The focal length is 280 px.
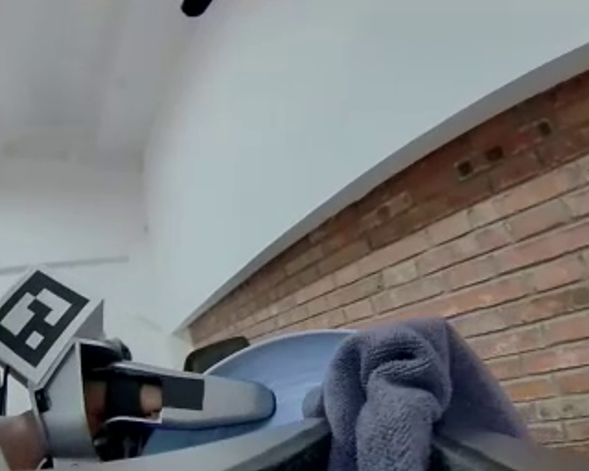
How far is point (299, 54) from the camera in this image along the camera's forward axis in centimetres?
81.4

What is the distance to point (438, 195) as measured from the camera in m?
0.623

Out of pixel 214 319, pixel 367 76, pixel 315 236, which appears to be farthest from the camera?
pixel 214 319

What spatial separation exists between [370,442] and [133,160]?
3.063 m

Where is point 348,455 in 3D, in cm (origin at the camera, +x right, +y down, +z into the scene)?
(1.5, 7.4, 7.6)

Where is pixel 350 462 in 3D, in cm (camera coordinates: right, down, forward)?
(1.5, 7.7, 7.4)

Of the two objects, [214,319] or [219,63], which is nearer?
[219,63]

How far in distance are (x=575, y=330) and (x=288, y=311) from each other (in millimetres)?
988

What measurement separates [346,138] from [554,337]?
2.170 feet

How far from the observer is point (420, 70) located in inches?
19.90

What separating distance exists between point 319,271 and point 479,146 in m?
0.643

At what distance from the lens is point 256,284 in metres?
1.329

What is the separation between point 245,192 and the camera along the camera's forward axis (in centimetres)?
106.0

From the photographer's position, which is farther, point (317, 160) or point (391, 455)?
point (317, 160)

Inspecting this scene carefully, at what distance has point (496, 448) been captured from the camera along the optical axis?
0.158ft

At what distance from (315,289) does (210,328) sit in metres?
1.193

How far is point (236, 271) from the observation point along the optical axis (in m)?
1.154

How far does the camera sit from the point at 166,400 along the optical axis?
0.149 meters

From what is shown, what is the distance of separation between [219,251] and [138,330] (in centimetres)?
140.4

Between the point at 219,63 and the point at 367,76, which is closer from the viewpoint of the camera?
the point at 367,76

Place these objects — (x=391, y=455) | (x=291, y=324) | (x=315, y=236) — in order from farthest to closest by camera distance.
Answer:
(x=291, y=324), (x=315, y=236), (x=391, y=455)

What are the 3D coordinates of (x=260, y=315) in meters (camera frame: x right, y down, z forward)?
(-0.172, 0.379, 1.320)

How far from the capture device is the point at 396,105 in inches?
21.89
